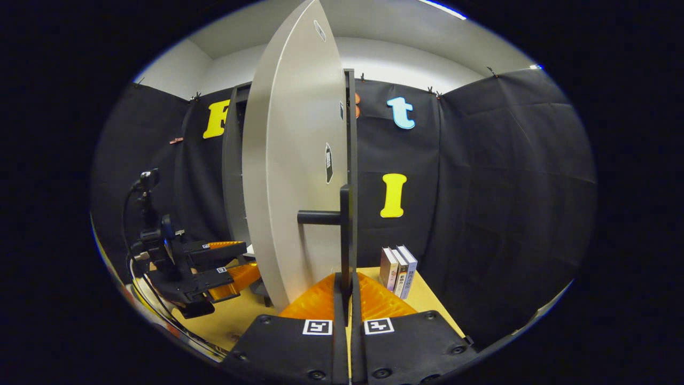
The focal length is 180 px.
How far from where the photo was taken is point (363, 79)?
3.011 ft

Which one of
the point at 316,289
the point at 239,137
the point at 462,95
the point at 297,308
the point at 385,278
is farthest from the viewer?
the point at 462,95

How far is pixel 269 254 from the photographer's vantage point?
8.5 cm

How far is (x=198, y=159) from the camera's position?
31.66 inches

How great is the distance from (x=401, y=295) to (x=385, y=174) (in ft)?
2.48

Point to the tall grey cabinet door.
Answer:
(291, 177)

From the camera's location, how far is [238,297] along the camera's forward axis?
0.54 m

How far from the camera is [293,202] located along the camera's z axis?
0.355ft

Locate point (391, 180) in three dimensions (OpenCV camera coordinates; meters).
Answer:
(0.300, -0.114, 1.017)

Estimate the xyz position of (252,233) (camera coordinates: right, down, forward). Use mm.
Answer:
(-50, 23, 84)

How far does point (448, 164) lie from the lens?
0.95m

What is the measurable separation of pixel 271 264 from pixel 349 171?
1.169 feet

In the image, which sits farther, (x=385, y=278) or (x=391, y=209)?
(x=391, y=209)

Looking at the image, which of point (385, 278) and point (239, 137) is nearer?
point (239, 137)

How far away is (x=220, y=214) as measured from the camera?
0.88 meters

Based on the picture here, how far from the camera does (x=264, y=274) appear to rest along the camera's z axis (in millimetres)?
88

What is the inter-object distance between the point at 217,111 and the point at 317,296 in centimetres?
128.2

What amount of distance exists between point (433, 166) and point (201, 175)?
1530mm
